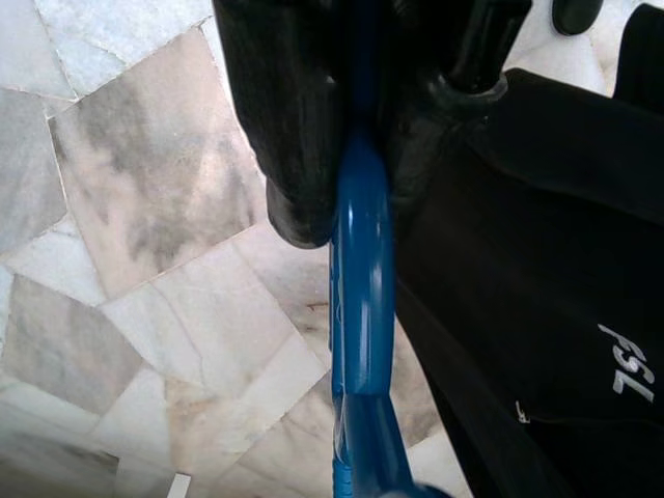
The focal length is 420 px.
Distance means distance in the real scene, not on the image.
### Find the distance between the spot at (192, 436) and the spot at (175, 369). A rough figure will do.
roughly 18cm

### Camera distance of the spot at (175, 369)? A rough figure will do.
roughly 85cm

### Find the difference in distance from the camera, the spot at (192, 436) versus the spot at (238, 247). A rough figure will do.
roughly 14cm

### Out of the spot at (56, 250) and the spot at (430, 132), which one is the farther away?
the spot at (56, 250)

